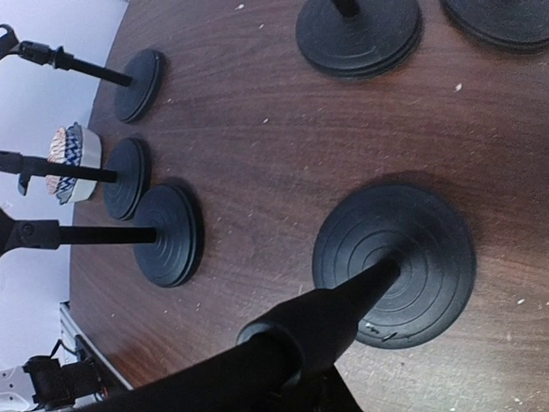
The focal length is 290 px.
Input: Compute the depth of the spot at pixel column 202, row 130 in camera coordinates. Use m. Reply in plain English.
Output: From the lens, the spot at pixel column 202, row 130 is about 0.288 m away.
Input: Compute the depth of the spot at pixel column 93, row 23 in camera coordinates. Use m. Reply in plain English.
Output: From the lens, the spot at pixel column 93, row 23 is about 0.454 m away.
Input: Compute the depth of the spot at pixel column 308, row 75 in camera coordinates. Use m. Reply in plain English.
Output: From the lens, the spot at pixel column 308, row 75 is about 0.230 m away.
Input: Compute the depth of the spot at pixel column 139, row 152 in camera coordinates. Use m. Reply in plain English.
Output: From the lens, the spot at pixel column 139, row 152 is about 0.326 m away.
Input: Compute the depth of the spot at pixel column 322, row 184 in camera coordinates. Use m. Reply in plain English.
Output: From the lens, the spot at pixel column 322, row 184 is about 0.216 m away.
Input: Compute the depth of the spot at pixel column 358, row 336 in camera coordinates. Use m. Reply in plain English.
Output: From the lens, the spot at pixel column 358, row 336 is about 0.178 m away.
Input: What is the distance between the camera and the spot at pixel column 233, row 289 (m)? Reply in plain English.
Output: The spot at pixel column 233, row 289 lies at roughly 0.251 m from the camera.
Input: The spot at pixel column 233, row 289 from the spot at pixel column 202, row 130, distance (m)? Reply in plain English.
Output: The vector from the spot at pixel column 233, row 289 to the spot at pixel column 202, row 130 has a length of 0.161 m.
